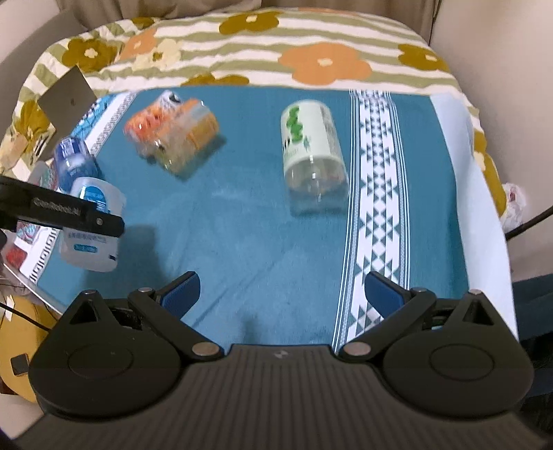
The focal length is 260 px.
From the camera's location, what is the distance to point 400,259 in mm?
242

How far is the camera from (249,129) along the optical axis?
0.34 m

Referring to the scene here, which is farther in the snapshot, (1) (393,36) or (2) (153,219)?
(1) (393,36)

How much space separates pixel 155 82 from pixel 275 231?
80.9cm

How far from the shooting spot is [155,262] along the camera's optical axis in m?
0.26

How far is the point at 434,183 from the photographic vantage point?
0.28m

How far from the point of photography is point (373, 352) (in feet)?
0.18

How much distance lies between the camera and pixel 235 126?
0.34m

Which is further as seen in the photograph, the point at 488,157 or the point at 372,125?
the point at 488,157

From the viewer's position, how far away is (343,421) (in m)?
0.04

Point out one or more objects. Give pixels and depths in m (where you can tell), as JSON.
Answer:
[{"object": "dark grey square card", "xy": [67, 98]}, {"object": "teal patterned cloth", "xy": [262, 242], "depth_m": 0.261}]

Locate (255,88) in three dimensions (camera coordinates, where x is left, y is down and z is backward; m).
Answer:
(0.040, -0.206, -0.382)

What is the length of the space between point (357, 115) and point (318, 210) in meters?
0.17

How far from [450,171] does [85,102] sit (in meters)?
1.09

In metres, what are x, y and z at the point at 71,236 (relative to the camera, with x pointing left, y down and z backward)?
(0.143, 0.015, -0.133)

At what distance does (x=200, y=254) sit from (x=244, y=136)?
0.17m

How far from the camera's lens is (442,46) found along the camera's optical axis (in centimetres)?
85.9

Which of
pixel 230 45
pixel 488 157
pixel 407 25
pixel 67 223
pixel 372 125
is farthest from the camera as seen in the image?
pixel 407 25
